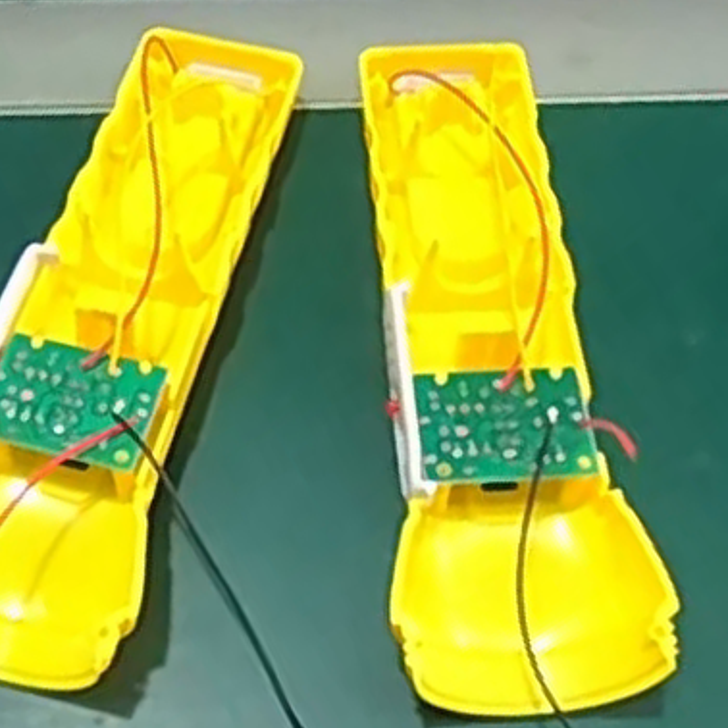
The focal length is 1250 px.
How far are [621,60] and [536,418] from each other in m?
0.126

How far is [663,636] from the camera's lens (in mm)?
240

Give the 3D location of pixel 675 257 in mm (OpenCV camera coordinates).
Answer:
(75, -26, 307)

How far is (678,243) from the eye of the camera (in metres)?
0.309

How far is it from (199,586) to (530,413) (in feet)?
0.257

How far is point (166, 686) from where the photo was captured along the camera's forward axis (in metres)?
0.257

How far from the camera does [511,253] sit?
29.2 cm

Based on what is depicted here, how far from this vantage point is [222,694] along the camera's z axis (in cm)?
25.6

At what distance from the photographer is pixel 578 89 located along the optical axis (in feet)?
1.096

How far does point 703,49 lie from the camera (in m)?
0.347

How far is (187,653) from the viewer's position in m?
0.259

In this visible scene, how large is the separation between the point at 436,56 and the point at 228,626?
0.153m

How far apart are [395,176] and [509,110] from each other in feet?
0.110

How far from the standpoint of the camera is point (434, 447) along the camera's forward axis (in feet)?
0.837

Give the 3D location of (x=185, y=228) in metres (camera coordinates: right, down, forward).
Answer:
(-0.043, -0.033, 0.296)

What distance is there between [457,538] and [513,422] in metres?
0.027

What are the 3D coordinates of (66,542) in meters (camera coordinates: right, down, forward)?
(-0.062, 0.037, 0.260)

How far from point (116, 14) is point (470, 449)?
16.7 centimetres
